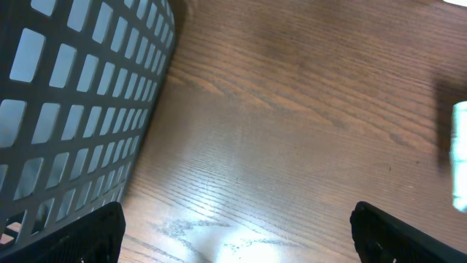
Q1. How much reach is still needed along the approach axis to get level with the grey basket at 86,50, in centimeters?
A1. 9.6

Q2. How far to the side of the end effector does the grey basket at 86,50 lie, in centimeters? Use signs: + is right.
A2. -10.0

Q3. Vertical misalignment, gripper frame, to the grey basket at 86,50: how much and which way, in centimeters? Count up as positive.
A3. 5.2

